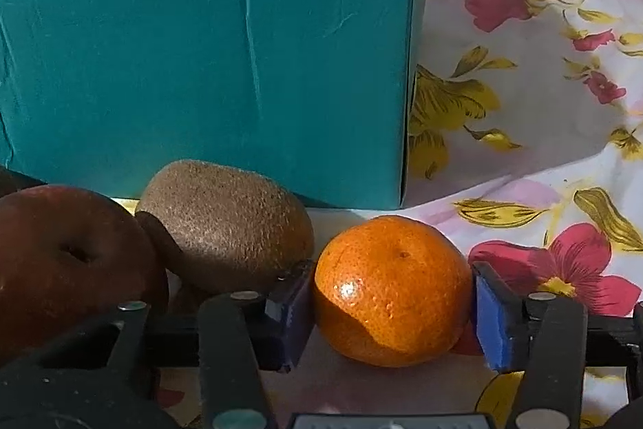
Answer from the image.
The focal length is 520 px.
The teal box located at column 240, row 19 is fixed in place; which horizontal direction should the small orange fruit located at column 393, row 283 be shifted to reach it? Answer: left
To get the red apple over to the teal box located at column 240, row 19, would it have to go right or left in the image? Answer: right
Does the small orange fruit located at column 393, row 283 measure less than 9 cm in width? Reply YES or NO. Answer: YES
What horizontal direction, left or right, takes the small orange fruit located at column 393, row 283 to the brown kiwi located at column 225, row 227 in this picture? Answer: left
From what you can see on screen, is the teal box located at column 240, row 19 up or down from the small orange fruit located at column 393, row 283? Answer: up
